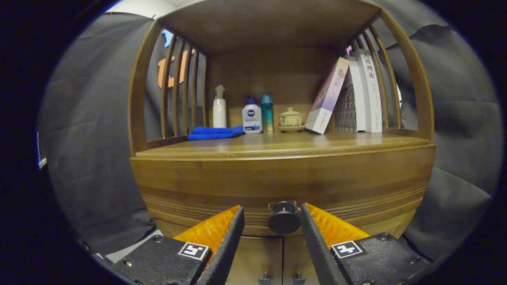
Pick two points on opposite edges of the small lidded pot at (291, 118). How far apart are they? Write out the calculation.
True size ≈ 6.9 cm
Edge pixels: (278, 119), (302, 119)
Apparent size = 302 − 278 = 24 px
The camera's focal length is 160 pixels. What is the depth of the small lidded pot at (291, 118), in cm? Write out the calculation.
Depth = focal length × true size ÷ apparent size = 160 × 6.9 ÷ 24 = 46.0 cm
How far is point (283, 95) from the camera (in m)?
0.506
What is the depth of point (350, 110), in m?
0.374
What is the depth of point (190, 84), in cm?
41.9
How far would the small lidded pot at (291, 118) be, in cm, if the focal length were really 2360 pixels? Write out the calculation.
Depth = focal length × true size ÷ apparent size = 2360 × 6.9 ÷ 24 = 678.5 cm
